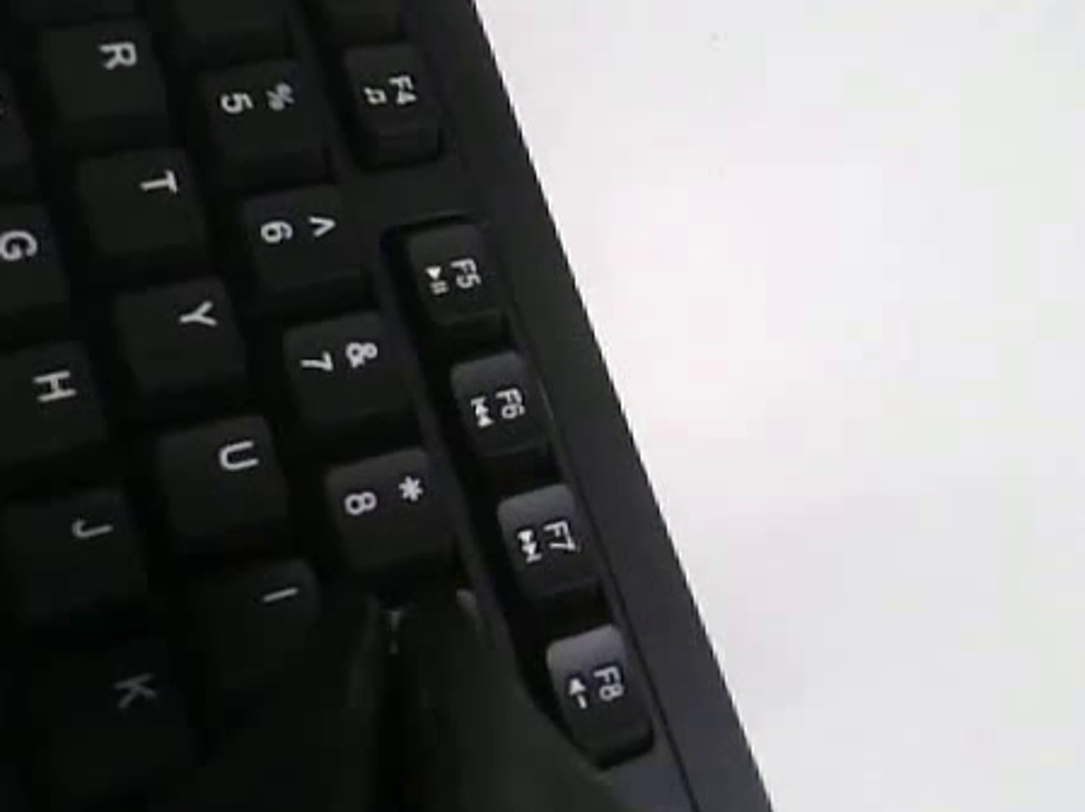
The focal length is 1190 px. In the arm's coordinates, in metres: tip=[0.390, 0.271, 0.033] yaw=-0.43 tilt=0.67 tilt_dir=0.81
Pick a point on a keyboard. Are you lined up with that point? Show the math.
Keyboard: at (93, 288)
Going straight down, the gripper lands at: (340, 741)
Error right in the image ≈ -0.033 m
Error up in the image ≈ 0.054 m
Image right, in the arm's axes = (cos(yaw), sin(yaw)) = (cos(-0.43), sin(-0.43)) = (0.909, -0.417)
Image up, in the arm's axes = (-sin(yaw), cos(yaw)) = (0.417, 0.909)
Move = error right * image right + error up * image up = -0.033 * (0.909, -0.417) + 0.054 * (0.417, 0.909) = (-0.007, 0.063) m
Target = tip + move = (0.390, 0.271) + (-0.007, 0.063) = (0.383, 0.334) m
Distance to move = sqrt((-0.007)^2 + 0.063^2) = 0.063 m
Lined up (within 0.02 m)? 0.063 >= 0.02, so no
